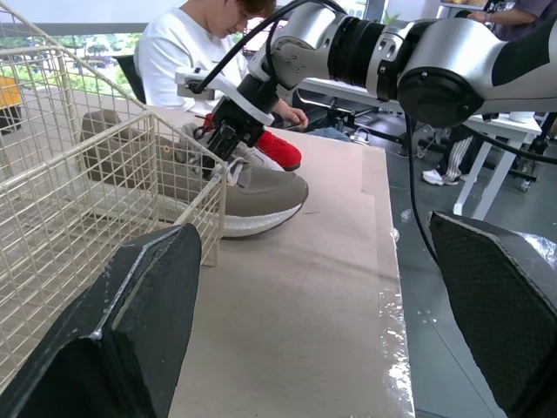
camera-to-white shirt located at (x=196, y=51) distance = 41.4 in
estimated 3D distance, the white shirt located at (x=196, y=51) to the surface at (x=462, y=313) = 44.8 in
the surface at (x=245, y=84) range from camera = 14.2 in
the surface at (x=364, y=398) depth estimate = 9.4 in
less depth (the surface at (x=144, y=47) vs the surface at (x=498, y=304)) = the surface at (x=498, y=304)
distance camera to the surface at (x=462, y=313) = 3.3 in
the surface at (x=421, y=30) camera distance = 11.5 in
